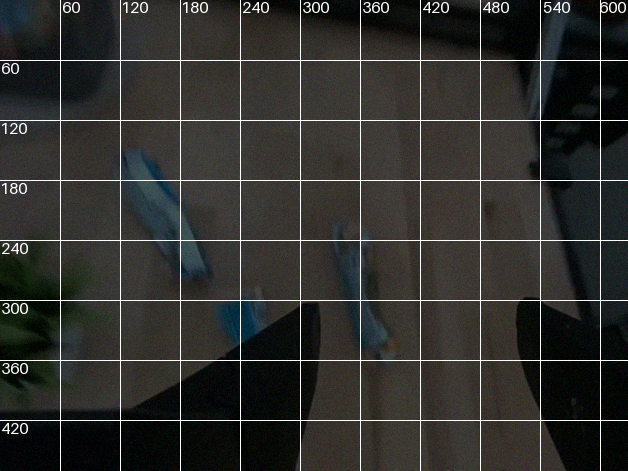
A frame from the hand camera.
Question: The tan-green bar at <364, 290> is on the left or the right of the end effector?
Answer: left

